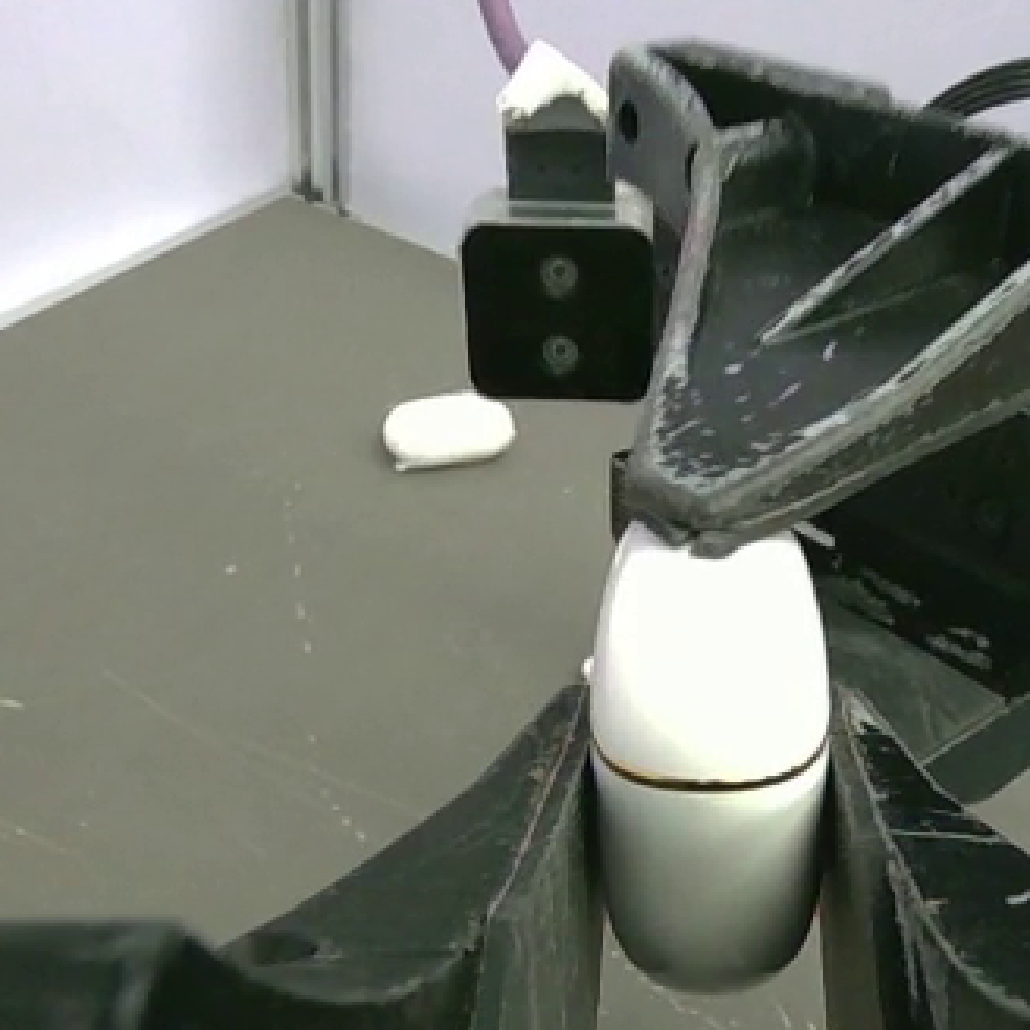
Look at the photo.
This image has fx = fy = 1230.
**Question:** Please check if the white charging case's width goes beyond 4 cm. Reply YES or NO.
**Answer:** NO.

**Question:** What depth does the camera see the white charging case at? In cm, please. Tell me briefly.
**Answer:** Approximately 11.0 cm.

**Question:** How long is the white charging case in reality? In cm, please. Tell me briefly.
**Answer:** It comes to about 4.1 cm.

